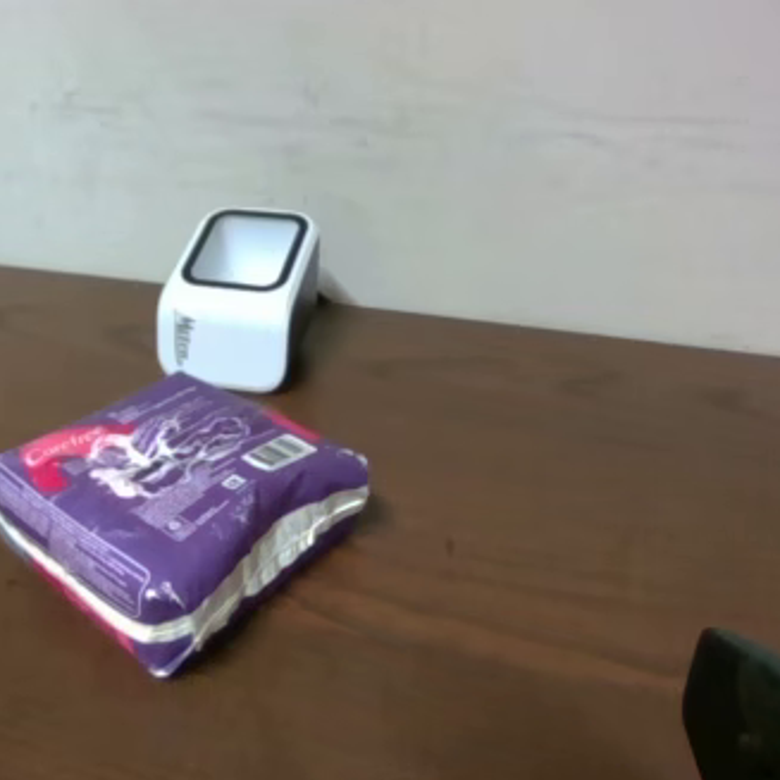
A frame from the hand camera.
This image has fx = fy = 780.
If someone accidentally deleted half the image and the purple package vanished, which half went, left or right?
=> left
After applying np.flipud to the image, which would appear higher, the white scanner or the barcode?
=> the barcode
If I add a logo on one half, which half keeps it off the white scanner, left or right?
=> right
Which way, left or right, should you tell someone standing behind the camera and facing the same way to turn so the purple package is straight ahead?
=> left
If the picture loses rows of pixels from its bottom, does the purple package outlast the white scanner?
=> no
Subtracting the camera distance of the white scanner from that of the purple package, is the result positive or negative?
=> negative
